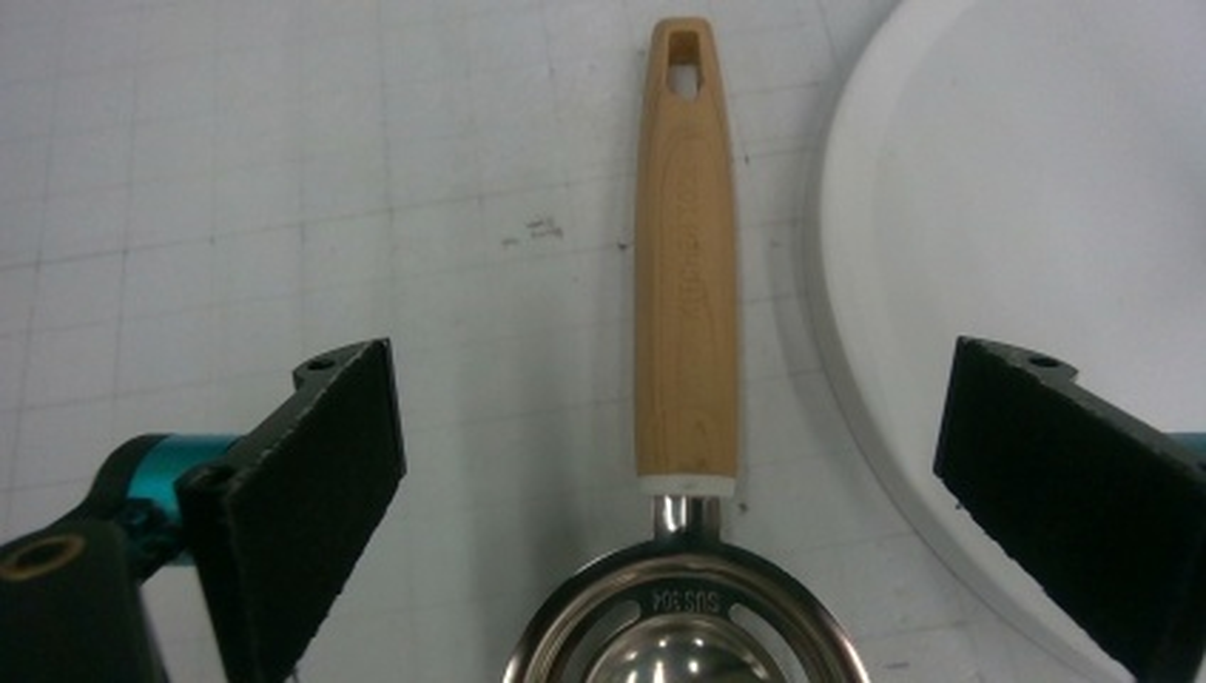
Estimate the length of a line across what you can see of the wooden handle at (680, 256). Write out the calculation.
True span ≈ 2.1 cm
Endpoints: (638, 256), (735, 256)
Span in pixels = 735 - 638 = 97 px
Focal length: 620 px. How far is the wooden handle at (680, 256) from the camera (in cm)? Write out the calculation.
Distance = focal length * true span / span in pixels = 620 * 2.1 / 97 = 13.4 cm
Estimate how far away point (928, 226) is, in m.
0.14
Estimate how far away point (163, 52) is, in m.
0.18
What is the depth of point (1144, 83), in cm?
14.8
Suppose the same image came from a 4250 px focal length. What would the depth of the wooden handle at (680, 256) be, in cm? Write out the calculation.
Distance = focal length * true span / span in pixels = 4250 * 2.1 / 97 = 92.0 cm
